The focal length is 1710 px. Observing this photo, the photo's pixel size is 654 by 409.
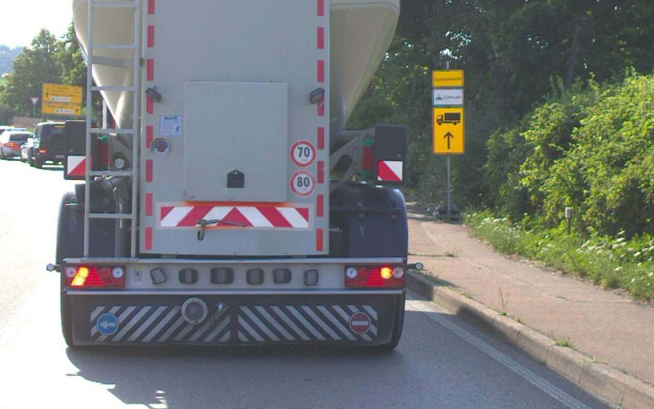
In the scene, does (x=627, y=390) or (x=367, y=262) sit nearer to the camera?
(x=627, y=390)

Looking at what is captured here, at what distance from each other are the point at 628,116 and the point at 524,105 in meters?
14.2

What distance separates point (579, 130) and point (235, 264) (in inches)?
497

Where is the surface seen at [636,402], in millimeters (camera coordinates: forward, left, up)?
(10162, -1821, -1156)

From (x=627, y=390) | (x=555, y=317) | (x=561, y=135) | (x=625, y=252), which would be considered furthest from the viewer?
(x=561, y=135)

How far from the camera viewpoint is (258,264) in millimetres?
14026

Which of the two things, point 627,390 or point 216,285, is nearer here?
point 627,390

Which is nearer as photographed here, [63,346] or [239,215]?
[239,215]

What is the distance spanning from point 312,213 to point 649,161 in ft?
31.4

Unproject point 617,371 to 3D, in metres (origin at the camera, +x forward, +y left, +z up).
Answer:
(10.90, -1.84, -1.05)

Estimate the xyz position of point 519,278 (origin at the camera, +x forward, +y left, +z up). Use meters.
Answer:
(19.03, -2.13, -0.81)

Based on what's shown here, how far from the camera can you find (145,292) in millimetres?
11986

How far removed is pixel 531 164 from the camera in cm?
2841

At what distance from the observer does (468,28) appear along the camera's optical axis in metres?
36.8

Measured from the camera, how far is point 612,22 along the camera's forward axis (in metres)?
36.9

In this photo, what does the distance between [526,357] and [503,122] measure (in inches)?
940

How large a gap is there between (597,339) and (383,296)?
5.99 ft

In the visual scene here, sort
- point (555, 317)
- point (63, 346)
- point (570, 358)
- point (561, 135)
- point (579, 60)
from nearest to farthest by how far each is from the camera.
point (570, 358)
point (63, 346)
point (555, 317)
point (561, 135)
point (579, 60)

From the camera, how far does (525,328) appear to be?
1351 cm

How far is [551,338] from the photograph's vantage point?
12.8 meters

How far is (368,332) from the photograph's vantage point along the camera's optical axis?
39.7ft

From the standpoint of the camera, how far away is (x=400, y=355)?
12626mm

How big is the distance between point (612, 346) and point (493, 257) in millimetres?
10353
